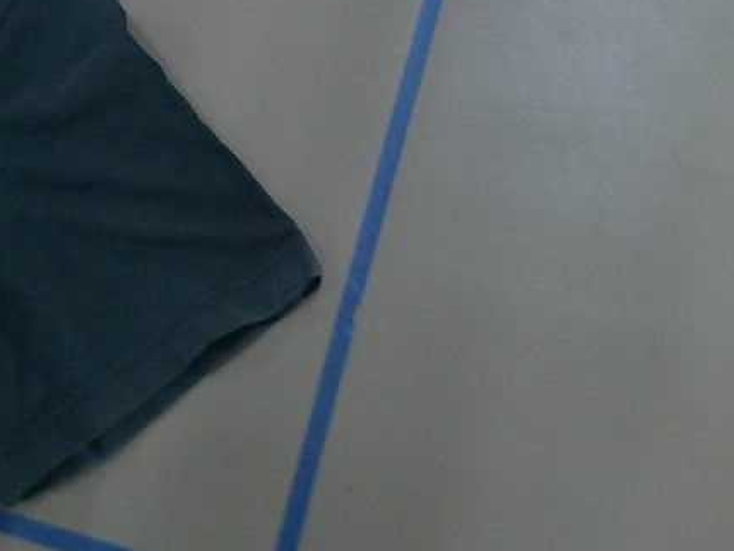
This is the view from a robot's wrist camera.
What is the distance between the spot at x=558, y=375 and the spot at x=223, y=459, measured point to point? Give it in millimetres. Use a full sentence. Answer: The segment joining the spot at x=558, y=375 and the spot at x=223, y=459 has a length of 160 mm.
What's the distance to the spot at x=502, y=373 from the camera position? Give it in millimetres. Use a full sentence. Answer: Looking through the camera, the spot at x=502, y=373 is about 373 mm away.
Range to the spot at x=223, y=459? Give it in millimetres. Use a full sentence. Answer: Relative to the camera, the spot at x=223, y=459 sits at a depth of 374 mm.
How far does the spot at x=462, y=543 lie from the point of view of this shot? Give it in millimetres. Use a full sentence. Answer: In camera coordinates, the spot at x=462, y=543 has a depth of 361 mm.
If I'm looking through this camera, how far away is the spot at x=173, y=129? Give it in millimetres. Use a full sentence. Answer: From where the picture was taken, the spot at x=173, y=129 is about 403 mm away.
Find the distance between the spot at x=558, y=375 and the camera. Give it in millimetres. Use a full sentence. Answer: The camera depth at the spot at x=558, y=375 is 371 mm.
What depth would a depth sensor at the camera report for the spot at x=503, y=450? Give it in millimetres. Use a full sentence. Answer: From where the picture was taken, the spot at x=503, y=450 is about 367 mm away.
